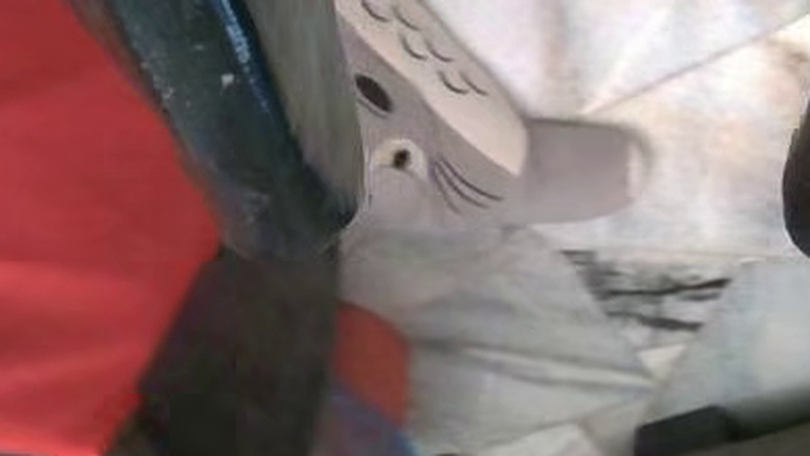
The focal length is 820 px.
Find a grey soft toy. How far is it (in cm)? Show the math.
Pixel: (456, 160)
Opposite edges: (391, 226), (492, 80)
Apparent size = sqrt((492 - 391)^2 + (226 - 80)^2) = 178 px
True size: about 17.9 cm
Distance = focal length * true size / apparent size = 820 * 17.9 / 178 = 82.5 cm
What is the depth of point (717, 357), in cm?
106.3
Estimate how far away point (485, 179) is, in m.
0.810
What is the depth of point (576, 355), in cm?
108.2
